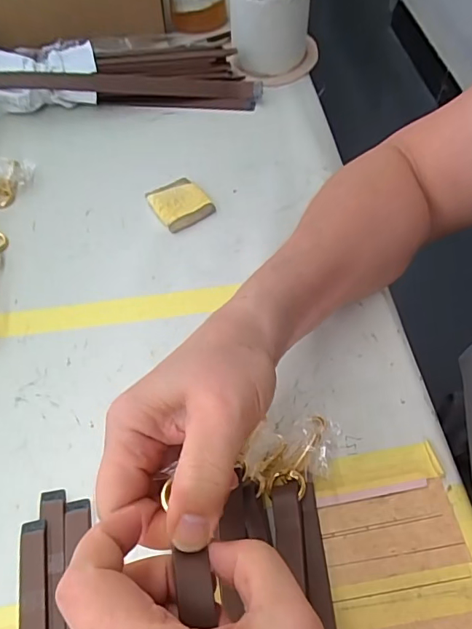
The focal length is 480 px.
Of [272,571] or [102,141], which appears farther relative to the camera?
[102,141]

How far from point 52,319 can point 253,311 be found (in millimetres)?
199

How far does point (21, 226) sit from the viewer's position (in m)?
0.45

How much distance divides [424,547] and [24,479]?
25.1 cm

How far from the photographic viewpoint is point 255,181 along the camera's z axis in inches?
18.44

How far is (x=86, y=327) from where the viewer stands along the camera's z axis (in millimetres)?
371

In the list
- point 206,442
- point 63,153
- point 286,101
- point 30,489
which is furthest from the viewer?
point 286,101

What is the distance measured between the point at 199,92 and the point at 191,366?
16.40 inches

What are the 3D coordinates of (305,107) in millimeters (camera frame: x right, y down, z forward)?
(73, -211, 560)

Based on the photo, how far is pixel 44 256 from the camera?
428mm

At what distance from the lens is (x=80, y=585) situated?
0.14 meters

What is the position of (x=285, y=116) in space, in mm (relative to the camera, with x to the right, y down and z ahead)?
(50, -195, 542)

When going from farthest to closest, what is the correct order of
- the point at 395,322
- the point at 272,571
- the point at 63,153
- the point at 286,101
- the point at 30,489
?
the point at 286,101
the point at 63,153
the point at 395,322
the point at 30,489
the point at 272,571

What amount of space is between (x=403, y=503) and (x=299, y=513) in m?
0.07

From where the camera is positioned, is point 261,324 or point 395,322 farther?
point 395,322

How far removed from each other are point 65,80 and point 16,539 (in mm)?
448

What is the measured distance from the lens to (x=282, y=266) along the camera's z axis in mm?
282

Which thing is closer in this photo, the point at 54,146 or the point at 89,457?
the point at 89,457

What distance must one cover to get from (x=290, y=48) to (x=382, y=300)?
0.38 m

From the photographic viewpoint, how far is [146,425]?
208 millimetres

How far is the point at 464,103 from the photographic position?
0.34 meters

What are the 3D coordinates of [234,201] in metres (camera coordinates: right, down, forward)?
(-0.002, -0.095, 0.455)

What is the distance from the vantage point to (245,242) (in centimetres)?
42.5
